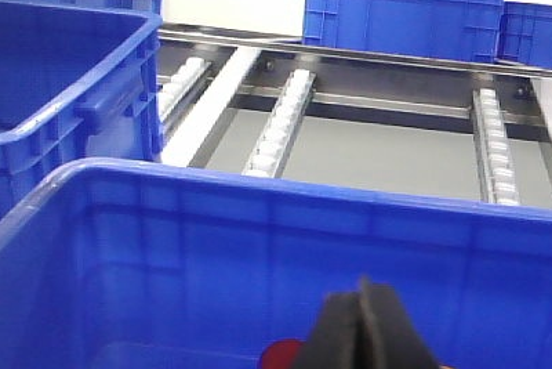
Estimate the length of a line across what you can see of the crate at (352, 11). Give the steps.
Actual size ≈ 39.0 cm
Edges: (305, 8), (497, 27)
Apparent size = √((497 - 305)² + (27 - 8)²) = 193 px
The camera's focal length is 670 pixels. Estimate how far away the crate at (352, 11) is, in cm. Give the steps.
Depth = focal length · actual size / apparent size = 670 · 39.0 / 193 = 135.4 cm
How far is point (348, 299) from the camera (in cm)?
10.9
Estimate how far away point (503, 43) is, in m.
1.64
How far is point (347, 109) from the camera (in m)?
1.07
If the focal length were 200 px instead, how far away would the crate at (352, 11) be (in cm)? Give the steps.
Depth = focal length · actual size / apparent size = 200 · 39.0 / 193 = 40.4 cm
